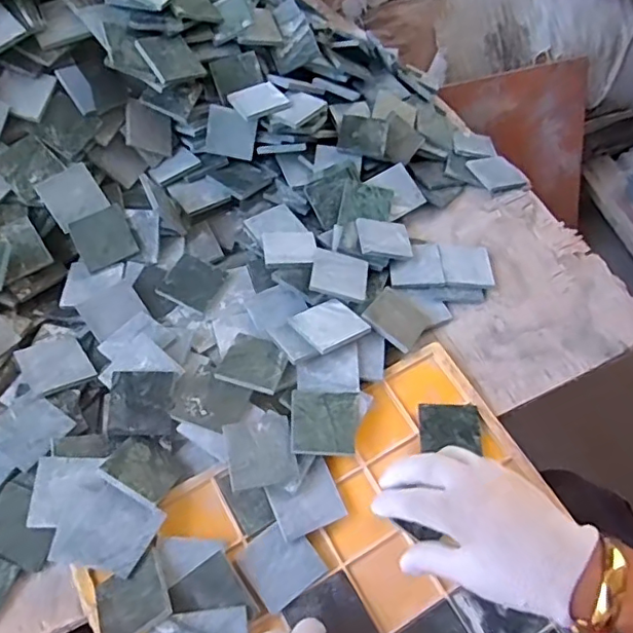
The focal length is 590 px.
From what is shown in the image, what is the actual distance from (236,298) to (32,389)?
0.183 m

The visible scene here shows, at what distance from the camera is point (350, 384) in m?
0.465

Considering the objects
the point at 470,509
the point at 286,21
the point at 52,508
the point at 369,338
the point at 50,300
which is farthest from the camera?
the point at 286,21

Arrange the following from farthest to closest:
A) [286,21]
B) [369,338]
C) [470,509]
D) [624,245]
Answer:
[624,245]
[286,21]
[369,338]
[470,509]

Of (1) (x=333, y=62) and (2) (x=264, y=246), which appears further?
(1) (x=333, y=62)

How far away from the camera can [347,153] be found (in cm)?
60.0

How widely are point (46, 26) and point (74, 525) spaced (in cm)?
44.6

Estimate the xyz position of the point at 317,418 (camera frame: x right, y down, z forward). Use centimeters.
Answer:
(0.0, 7.8, 44.5)

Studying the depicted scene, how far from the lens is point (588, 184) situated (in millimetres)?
1220

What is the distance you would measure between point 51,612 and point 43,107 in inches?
17.06

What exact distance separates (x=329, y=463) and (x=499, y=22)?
86.0 centimetres

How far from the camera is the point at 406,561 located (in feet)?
1.264

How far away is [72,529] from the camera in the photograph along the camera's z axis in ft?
1.340

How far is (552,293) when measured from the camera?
54.9 cm

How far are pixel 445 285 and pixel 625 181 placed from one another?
815 mm

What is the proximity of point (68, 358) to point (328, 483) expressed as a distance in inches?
9.69

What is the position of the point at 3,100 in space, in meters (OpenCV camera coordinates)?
(-0.288, -0.199, 0.538)

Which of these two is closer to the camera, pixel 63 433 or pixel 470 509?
pixel 470 509

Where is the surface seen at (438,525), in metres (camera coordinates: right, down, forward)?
(0.074, 0.127, 0.355)

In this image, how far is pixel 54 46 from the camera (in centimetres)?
54.7

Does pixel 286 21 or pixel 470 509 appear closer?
pixel 470 509

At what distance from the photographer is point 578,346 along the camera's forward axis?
1.685 feet

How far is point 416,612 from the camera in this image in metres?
0.404
